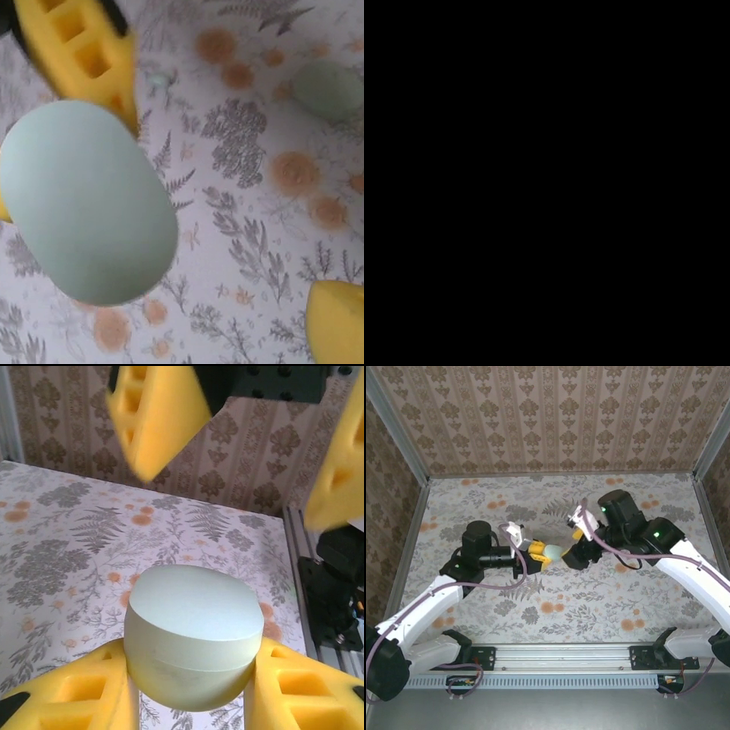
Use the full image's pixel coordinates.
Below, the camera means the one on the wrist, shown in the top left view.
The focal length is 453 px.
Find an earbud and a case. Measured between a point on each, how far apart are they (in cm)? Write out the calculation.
Earbud: pixel (329, 87), depth: about 39.9 cm
Case: pixel (87, 202), depth: about 11.7 cm
Difference in the image plane: about 19.5 cm
Depth difference = 39.9 - 11.7 = 28.2 cm
Straight-line distance = sqrt(difference in the image plane^2 + depth difference^2) = sqrt(19.5^2 + 28.2^2) = 34.3 cm
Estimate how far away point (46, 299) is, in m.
0.38
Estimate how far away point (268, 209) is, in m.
0.38
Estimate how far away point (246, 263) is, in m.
0.36
